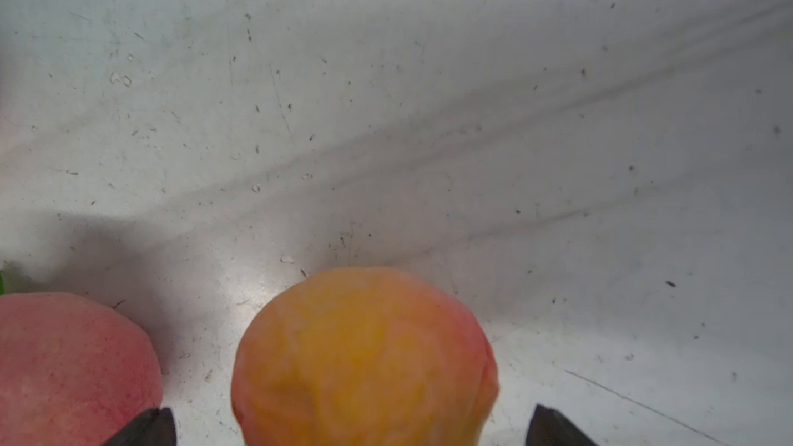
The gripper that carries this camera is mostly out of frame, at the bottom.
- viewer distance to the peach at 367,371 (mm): 82
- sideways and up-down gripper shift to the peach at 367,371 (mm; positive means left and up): (-2, 23)
